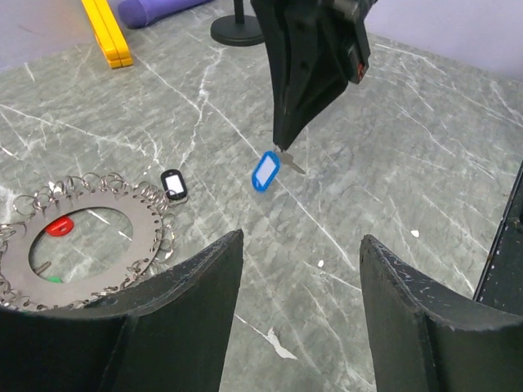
### How far off are the gripper fingertips from the red key seen at 60,228?
a: 306 millimeters
b: 133 millimeters
c: 88 millimeters
d: 202 millimeters
a: 306 millimeters

### Compared with the jaws, is the blue key seen at 269,167 on the left or the right?
a: left
b: right
a: left

